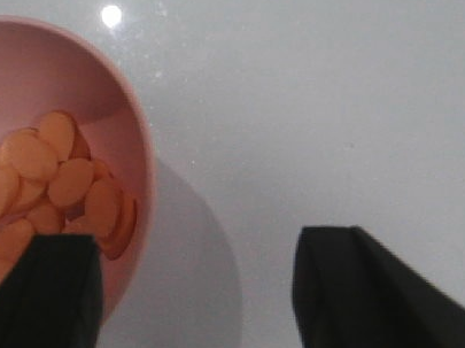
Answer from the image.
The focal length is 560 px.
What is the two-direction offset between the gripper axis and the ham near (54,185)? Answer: Left 59 millimetres and down 40 millimetres
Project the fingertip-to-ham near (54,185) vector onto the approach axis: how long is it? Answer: About 116 millimetres
